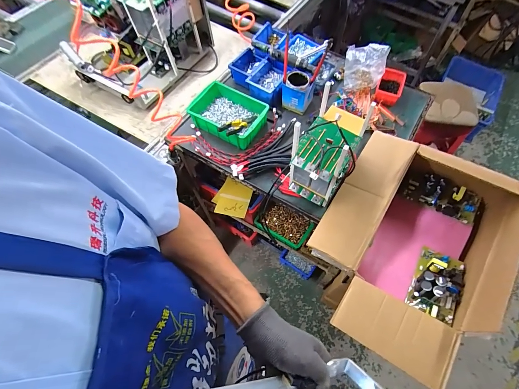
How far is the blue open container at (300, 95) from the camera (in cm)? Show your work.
Edges: (297, 70), (297, 113)
Real size ≈ 16.5 cm
Size in pixels = 113 - 70 = 43 px
Focal length ≈ 260 px
Distance from the camera = focal length × real size / size in pixels = 260 × 16.5 / 43 = 99.8 cm
